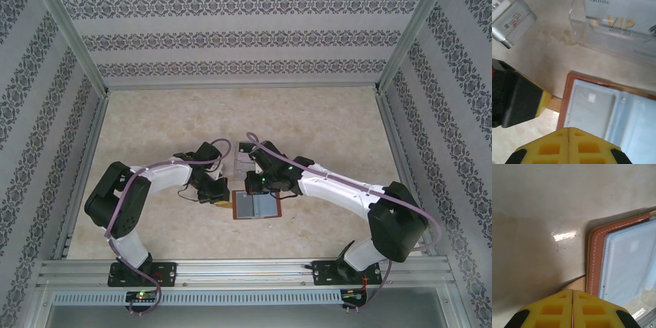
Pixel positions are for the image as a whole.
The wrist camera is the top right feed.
Could you check which is nearer to the camera, the pale grey credit card at (630, 26) or pixel (551, 123)?
[A] the pale grey credit card at (630, 26)
[B] pixel (551, 123)
[A]
Could you check which is nearer to the camera, pixel (647, 53) or pixel (502, 16)?
[A] pixel (647, 53)
[B] pixel (502, 16)
[B]
Could you check which is nearer to the camera, pixel (614, 63) or pixel (626, 23)?
[A] pixel (626, 23)
[B] pixel (614, 63)
[A]
Find the depth of pixel (615, 139).
[A] 28.4 centimetres
[B] 16.1 centimetres
[C] 50.2 centimetres
[D] 9.1 centimetres
[B]
Guess how far pixel (582, 24) is from the lens.
[A] 17.8 centimetres
[B] 11.5 centimetres
[A]
How far are pixel (647, 53) and the pale grey credit card at (630, 26) from each other?
[A] 7.3 centimetres
[B] 0.9 centimetres
[C] 1.8 centimetres
[D] 3.7 centimetres
[D]
